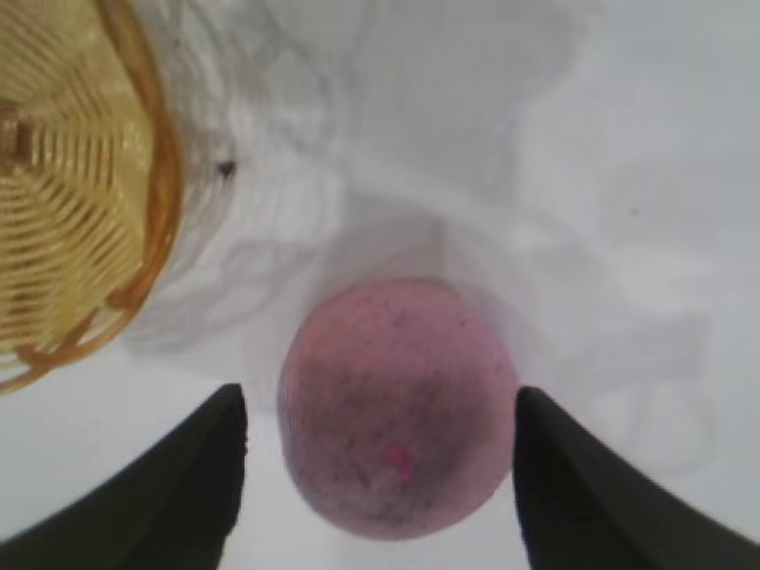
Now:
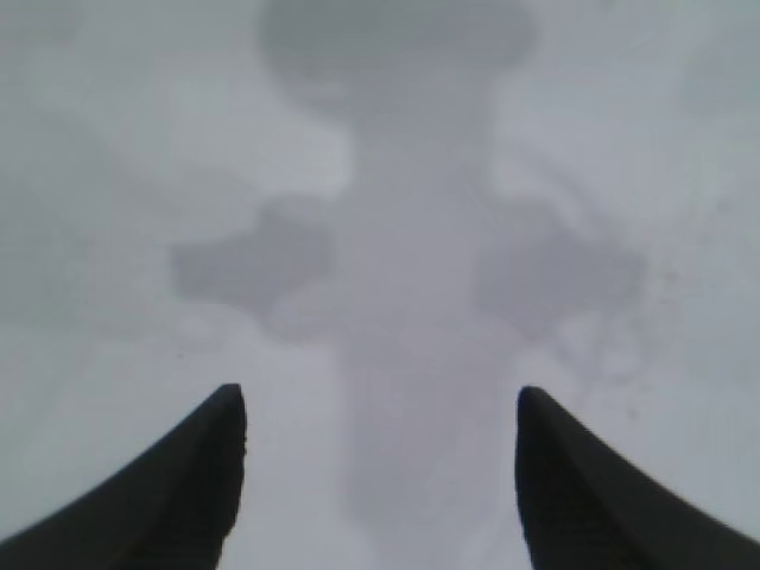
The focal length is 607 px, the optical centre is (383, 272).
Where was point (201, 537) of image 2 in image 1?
on the gripper
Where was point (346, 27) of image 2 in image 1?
out of view
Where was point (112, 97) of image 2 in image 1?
out of view
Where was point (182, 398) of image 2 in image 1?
[597, 247]
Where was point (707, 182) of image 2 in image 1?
out of view
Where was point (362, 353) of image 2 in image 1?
out of view
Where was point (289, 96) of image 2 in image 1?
out of view
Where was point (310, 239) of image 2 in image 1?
out of view
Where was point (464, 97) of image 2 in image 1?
out of view
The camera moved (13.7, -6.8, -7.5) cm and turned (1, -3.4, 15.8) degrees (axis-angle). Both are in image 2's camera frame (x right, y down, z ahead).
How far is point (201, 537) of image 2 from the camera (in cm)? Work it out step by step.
In image 1: it moves with the camera, so can't triangulate
Depth ≈ 9.6 cm
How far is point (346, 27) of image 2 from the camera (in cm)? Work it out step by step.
In image 1: out of view, so can't triangulate
Depth ≈ 19.8 cm
